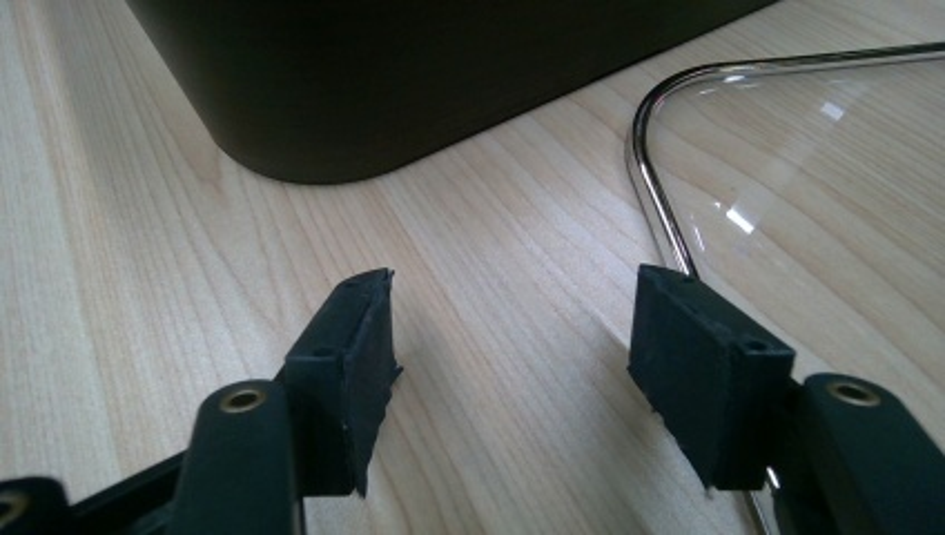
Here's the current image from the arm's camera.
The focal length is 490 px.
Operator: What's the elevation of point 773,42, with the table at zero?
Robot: It's 0.0 cm up.
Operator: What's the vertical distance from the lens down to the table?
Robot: It's 10.3 cm up.
